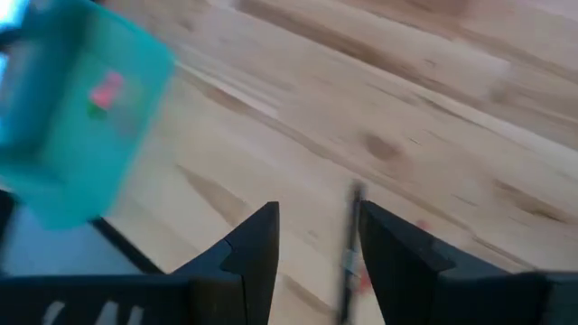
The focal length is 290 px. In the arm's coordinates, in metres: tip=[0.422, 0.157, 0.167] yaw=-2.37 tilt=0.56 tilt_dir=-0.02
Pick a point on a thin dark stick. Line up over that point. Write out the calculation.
Thin dark stick: pixel (348, 248)
Going straight down, the gripper lands at: (381, 188)
Offset right in the image ≈ -0.030 m
Offset up in the image ≈ -0.057 m
Image right, in the arm's axes = (cos(yaw), sin(yaw)) = (cos(-2.37), sin(-2.37)) = (-0.717, -0.697)
Image up, in the arm's axes = (-sin(yaw), cos(yaw)) = (0.697, -0.717)
Move = offset right × image right + offset up × image up = -0.030 × (-0.717, -0.697) + (-0.057) × (0.697, -0.717) = (-0.018, 0.062) m
Goal = tip + move = (0.422, 0.157) + (-0.018, 0.062) = (0.404, 0.219) m
Distance to move = √((-0.018)² + 0.062²) = 0.065 m
Lined up to begin with (within 0.02 m)? 0.065 ≥ 0.02, so no
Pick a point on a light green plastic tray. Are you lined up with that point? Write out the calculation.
Light green plastic tray: pixel (77, 126)
Going straight down, the gripper lands at: (381, 188)
Offset right in the image ≈ -0.413 m
Offset up in the image ≈ 0.079 m
Image right, in the arm's axes = (cos(yaw), sin(yaw)) = (cos(-2.37), sin(-2.37)) = (-0.717, -0.697)
Image up, in the arm's axes = (-sin(yaw), cos(yaw)) = (0.697, -0.717)
Move = offset right × image right + offset up × image up = -0.413 × (-0.717, -0.697) + 0.079 × (0.697, -0.717) = (0.351, 0.231) m
Goal = tip + move = (0.422, 0.157) + (0.351, 0.231) = (0.773, 0.388) m
Distance to move = √(0.351² + 0.231²) = 0.420 m
Lined up (within 0.02 m)? 0.420 ≥ 0.02, so no
